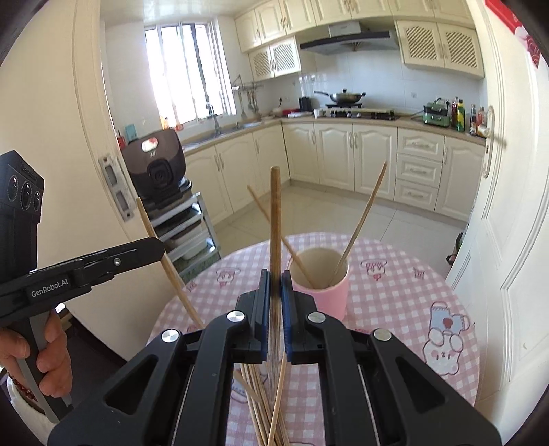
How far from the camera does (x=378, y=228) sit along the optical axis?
1475mm

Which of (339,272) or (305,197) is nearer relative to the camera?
(339,272)

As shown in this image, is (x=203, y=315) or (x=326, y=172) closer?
(x=203, y=315)

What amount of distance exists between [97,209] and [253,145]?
1.70m

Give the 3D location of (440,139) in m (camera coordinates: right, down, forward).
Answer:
(1.197, -0.607, 1.084)

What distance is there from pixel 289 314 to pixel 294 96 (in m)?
2.71

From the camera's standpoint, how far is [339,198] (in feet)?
6.38

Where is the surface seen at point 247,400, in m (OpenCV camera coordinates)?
(-0.033, 0.227, 0.199)

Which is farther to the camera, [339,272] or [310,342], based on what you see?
[339,272]

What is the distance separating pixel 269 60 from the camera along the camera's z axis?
190.4 cm

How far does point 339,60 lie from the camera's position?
1.65 metres

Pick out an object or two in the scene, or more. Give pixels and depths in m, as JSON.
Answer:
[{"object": "pink cup", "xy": [321, 291], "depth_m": 0.219}]

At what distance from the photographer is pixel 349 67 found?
162.6 centimetres

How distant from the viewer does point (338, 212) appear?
5.761 feet

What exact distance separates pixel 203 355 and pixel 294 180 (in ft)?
7.73

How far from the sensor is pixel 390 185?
159.3cm

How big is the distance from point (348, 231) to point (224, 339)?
1.57 meters

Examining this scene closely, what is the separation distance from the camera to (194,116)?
6.344 feet
